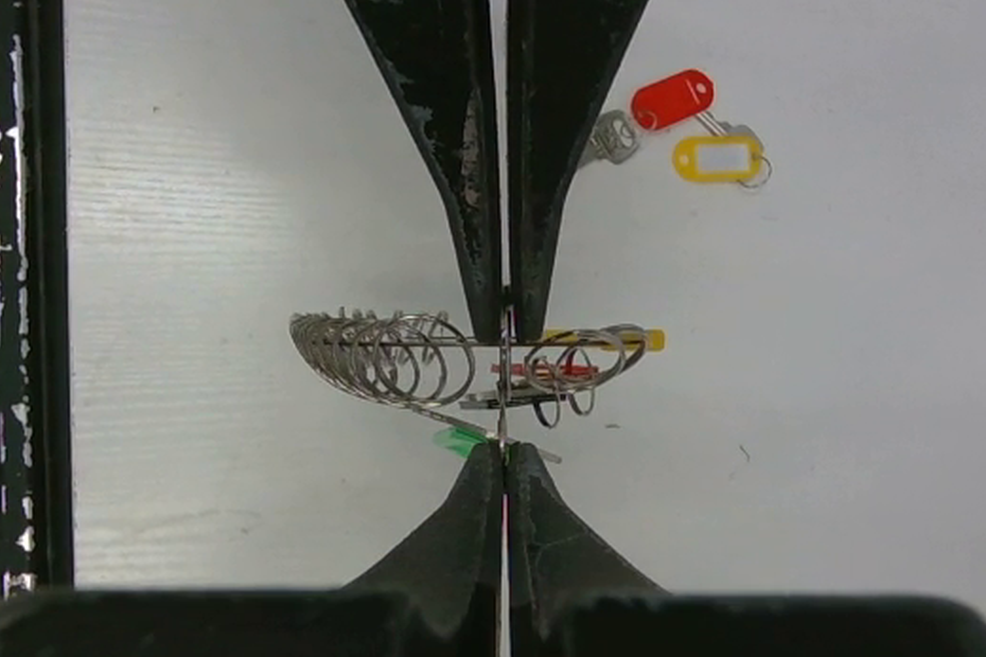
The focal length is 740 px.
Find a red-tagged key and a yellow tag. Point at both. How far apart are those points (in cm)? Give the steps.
Red-tagged key: at (670, 101), depth ≈ 36.3 cm
Yellow tag: at (729, 158), depth ≈ 37.4 cm
Offset across the image ≈ 4.1 cm
Depth offset = 37.4 - 36.3 = 1.1 cm
Distance = √(offset across the image² + depth offset²) = √(4.1² + 1.1²) = 4.2 cm
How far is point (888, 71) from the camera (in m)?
0.406
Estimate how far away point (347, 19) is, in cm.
32.3
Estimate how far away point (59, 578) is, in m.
0.289
